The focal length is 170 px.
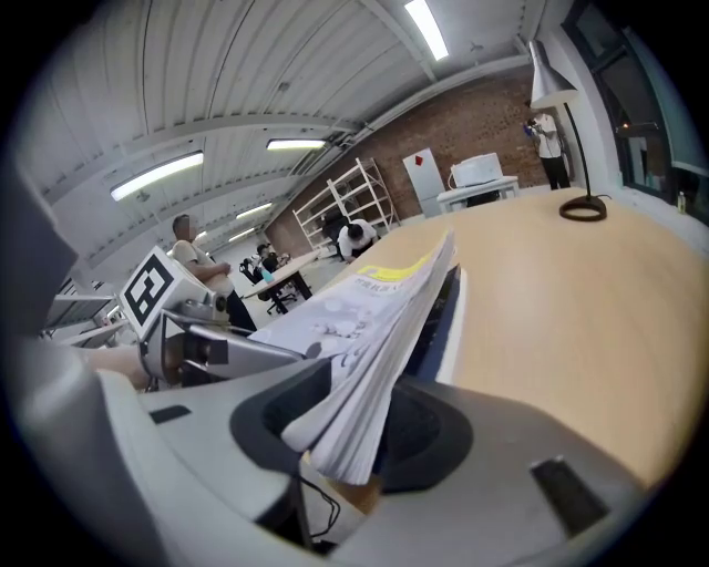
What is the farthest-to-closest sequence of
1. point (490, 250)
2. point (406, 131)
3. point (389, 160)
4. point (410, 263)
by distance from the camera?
point (389, 160)
point (406, 131)
point (410, 263)
point (490, 250)

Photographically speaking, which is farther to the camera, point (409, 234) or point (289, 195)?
point (289, 195)

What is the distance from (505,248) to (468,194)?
4.829ft

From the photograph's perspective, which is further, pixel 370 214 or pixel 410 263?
pixel 370 214

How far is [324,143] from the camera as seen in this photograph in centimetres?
260.0

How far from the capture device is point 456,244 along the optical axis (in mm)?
408

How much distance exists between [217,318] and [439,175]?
3.313m

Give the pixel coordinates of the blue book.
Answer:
(444, 301)

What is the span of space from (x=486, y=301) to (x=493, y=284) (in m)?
0.046

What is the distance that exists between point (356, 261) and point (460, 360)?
1.911ft

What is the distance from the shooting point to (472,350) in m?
0.154

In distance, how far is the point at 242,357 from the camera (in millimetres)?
104

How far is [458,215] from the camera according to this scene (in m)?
0.652

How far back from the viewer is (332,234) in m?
2.954

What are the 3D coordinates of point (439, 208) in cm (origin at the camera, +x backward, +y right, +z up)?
(-266.6, 156.8, 132.9)

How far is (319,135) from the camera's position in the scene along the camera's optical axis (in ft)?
9.324

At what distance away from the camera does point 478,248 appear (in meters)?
0.333

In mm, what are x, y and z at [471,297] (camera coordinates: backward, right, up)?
(-223, 183, -23)
